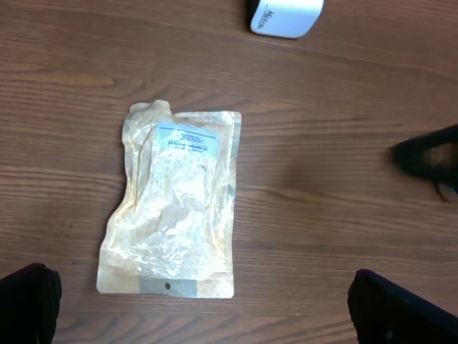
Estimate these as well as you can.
The gripper is over the white barcode scanner and must go to the pale pouch. Which way across the image should it move, left or right? Answer in JSON.
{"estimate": "left"}

If I drag the pale pouch straight toward the white barcode scanner, which way does it move in the image, right or left? Answer in JSON.
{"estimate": "right"}

